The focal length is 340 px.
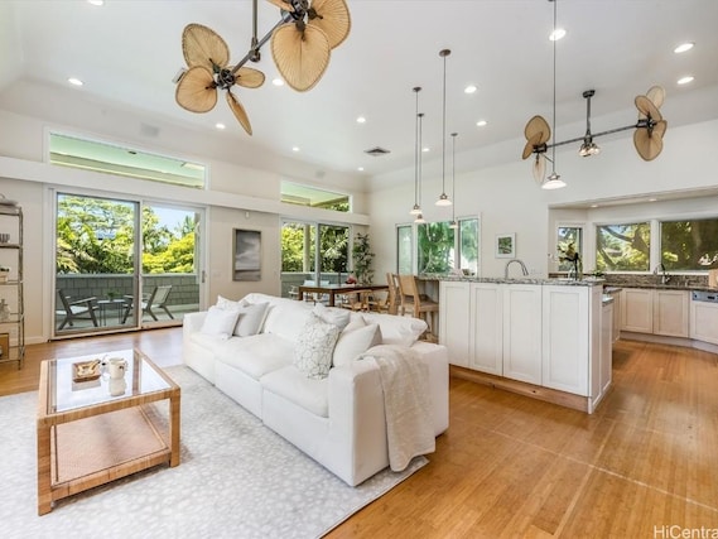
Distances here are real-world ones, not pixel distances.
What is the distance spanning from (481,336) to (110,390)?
3365mm

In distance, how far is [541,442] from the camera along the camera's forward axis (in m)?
2.54

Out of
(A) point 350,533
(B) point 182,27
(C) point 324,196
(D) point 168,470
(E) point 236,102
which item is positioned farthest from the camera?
(C) point 324,196

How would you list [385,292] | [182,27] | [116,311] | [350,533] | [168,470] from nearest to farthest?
[350,533] → [168,470] → [182,27] → [116,311] → [385,292]

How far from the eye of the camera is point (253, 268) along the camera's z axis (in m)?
7.68

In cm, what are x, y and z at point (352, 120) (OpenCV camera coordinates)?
(-11, -257, 584)

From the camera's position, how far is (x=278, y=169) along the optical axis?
8.03m

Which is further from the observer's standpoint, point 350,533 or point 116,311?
point 116,311

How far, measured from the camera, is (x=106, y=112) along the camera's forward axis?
5518mm

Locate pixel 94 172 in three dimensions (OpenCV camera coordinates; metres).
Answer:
(-4.43, -1.62, 5.58)

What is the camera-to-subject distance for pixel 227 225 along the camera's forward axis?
7260 millimetres

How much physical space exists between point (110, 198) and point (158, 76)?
255 cm

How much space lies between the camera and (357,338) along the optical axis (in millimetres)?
2520

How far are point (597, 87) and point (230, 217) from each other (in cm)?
671

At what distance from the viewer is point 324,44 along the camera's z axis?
182cm

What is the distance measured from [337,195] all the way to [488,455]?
26.8 feet

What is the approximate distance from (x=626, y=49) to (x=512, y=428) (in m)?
4.26

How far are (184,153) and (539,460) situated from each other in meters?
7.22

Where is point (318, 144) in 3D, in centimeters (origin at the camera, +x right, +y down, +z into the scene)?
(-85, -263, 710)

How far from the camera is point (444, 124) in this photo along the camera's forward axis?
19.6ft

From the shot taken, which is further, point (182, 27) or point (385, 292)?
point (385, 292)

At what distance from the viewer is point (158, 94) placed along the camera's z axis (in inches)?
198

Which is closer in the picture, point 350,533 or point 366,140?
point 350,533
